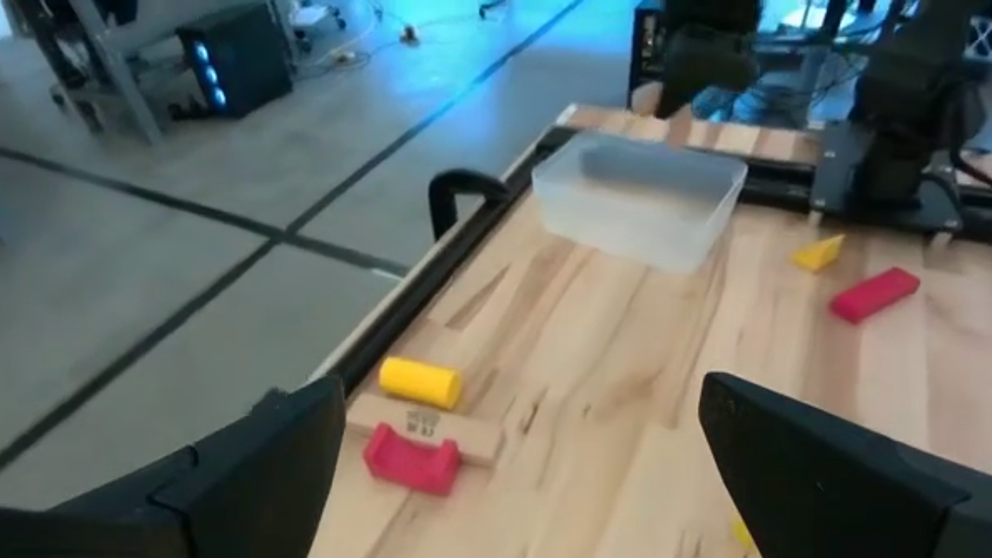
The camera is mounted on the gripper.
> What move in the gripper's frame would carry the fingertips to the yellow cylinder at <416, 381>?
left by 5.4 cm, down by 14.7 cm and forward by 28.7 cm
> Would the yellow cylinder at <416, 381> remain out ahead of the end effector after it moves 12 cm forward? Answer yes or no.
yes
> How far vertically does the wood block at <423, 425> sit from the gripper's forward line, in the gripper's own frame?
down by 16.7 cm
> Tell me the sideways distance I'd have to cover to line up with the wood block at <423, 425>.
left by 4.7 cm
